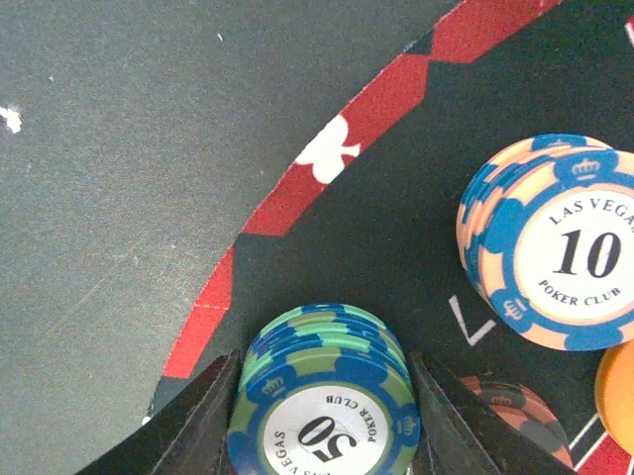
Report the depth value at the surface at (138, 251). [centimetres] No need to be exact. Tell me briefly. 10cm or so.
i need the depth for the surface at (294, 208)
[centimetres] No need to be exact. Tell me briefly. I'd estimate 9cm.
Is the surface at (35, 225) nearer to the camera than the surface at (400, 416), or the other way round? Tell me briefly. The surface at (400, 416), I think.
Let me know the depth of the surface at (453, 352). [centimetres] No need to be exact. Tell me briefly. 10cm.
Tell me the distance from the camera to the surface at (626, 364). [centimetres] No need to be exact. Tell me briefly. It's roughly 9cm from the lens.
what depth is the surface at (583, 59) at
[centimetres] No need to be exact. Tell me briefly. Somewhere near 8cm.
Judging from the image, how far is the surface at (400, 416) from the surface at (583, 59), in centimetres? No need to be exact. Tell me briefly. That's roughly 8cm.
Kindly provide the distance between the surface at (453, 352) and the surface at (35, 225). [centimetres] No need to be exact. Tell me briefly. Around 11cm, point to point.
